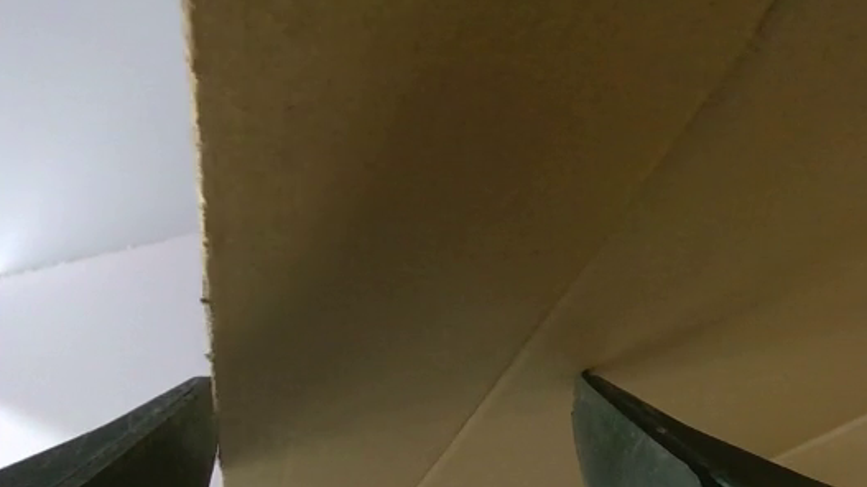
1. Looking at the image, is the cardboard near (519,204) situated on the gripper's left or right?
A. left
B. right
B
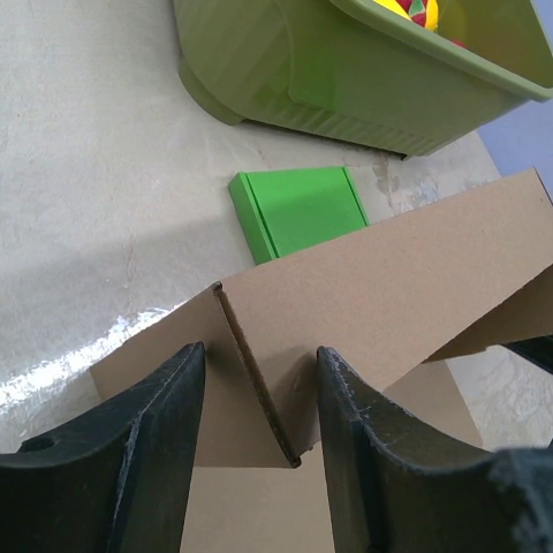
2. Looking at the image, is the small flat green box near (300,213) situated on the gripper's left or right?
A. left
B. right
B
